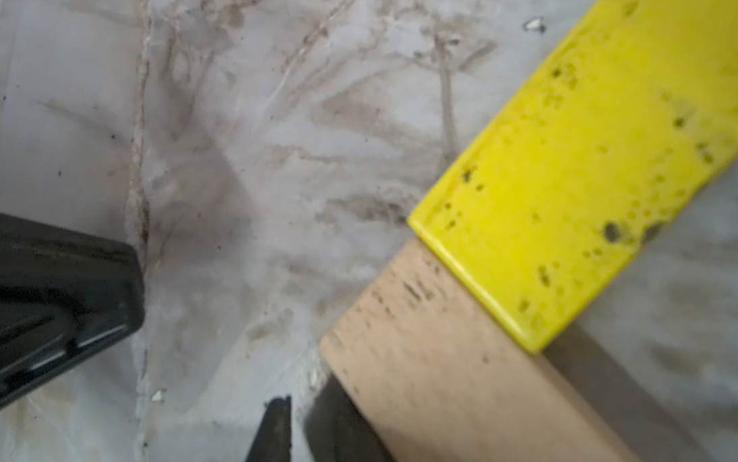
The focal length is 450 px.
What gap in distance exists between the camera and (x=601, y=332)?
3.47 inches

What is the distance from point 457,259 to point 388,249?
0.90 inches

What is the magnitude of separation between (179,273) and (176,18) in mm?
75

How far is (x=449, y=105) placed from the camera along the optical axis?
0.326ft

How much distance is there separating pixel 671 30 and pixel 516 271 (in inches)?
1.66

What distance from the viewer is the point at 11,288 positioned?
0.270ft

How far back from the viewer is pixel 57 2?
15.7cm

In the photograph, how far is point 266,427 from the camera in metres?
0.087

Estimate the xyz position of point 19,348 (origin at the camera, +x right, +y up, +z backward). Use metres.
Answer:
(-0.074, -0.023, -0.092)

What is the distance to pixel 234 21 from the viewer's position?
0.404ft

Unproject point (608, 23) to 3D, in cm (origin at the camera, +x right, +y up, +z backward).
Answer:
(3.9, 3.2, -7.6)

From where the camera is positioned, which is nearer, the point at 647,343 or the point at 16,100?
the point at 647,343

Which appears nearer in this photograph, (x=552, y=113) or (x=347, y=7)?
(x=552, y=113)

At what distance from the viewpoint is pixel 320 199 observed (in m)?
0.109

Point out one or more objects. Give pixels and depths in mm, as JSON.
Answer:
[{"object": "pale bare-wood plank", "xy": [484, 427], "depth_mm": 80}]

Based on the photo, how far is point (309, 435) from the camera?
0.351 feet

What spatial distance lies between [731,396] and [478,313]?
0.129 feet

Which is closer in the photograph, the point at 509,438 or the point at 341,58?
the point at 509,438
